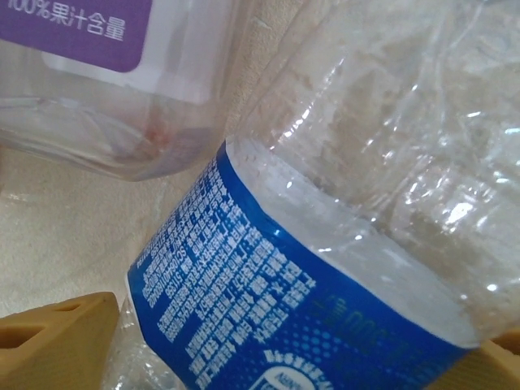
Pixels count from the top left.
vertical offset, wrist-cam image, gripper line to the crushed blue-labelled bottle at pixel [338, 253]
Answer:
Go 1.7 inches up.
Which way to the crushed blue-labelled bottle at pixel [338, 253] from the tool tip, left or right?
Answer:
Right, that's it.
Work out how far the gripper fingertips are from the blue label at pixel [240, 309].
Answer:
Close to 1.8 inches.
Along the viewing direction, how far away is the crushed blue-labelled bottle at pixel [338, 253]?
Answer:
1.8 inches or so.
